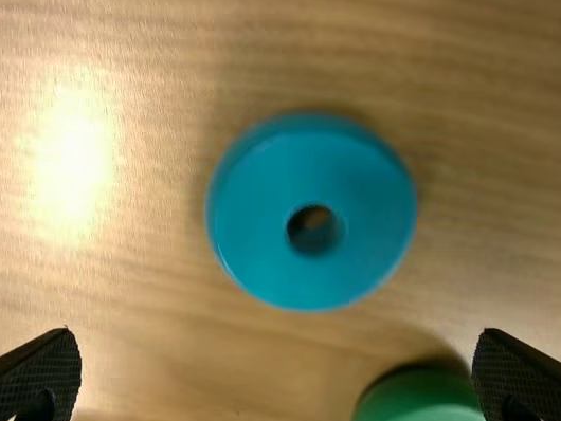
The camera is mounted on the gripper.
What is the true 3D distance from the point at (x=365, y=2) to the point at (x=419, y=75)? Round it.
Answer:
They're about 3 cm apart.
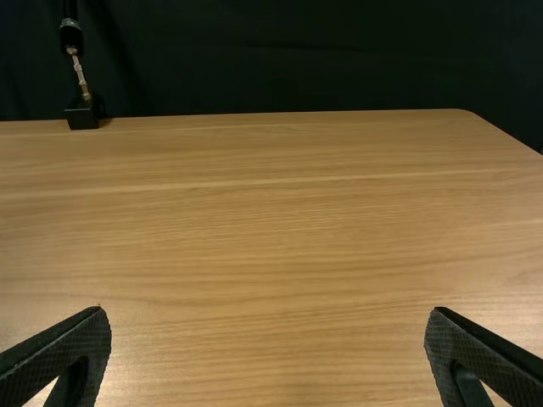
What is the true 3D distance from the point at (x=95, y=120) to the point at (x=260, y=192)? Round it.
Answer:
They're about 34 cm apart.
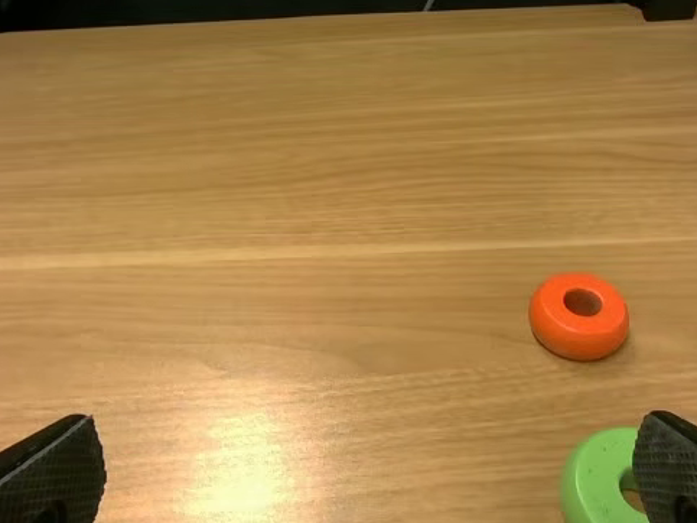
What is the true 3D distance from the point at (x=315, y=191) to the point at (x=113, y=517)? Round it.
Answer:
They're about 21 cm apart.
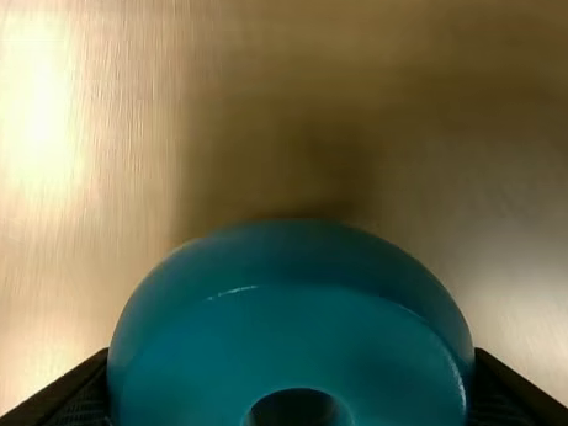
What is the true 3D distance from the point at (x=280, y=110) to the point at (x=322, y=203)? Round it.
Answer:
They're about 2 cm apart.
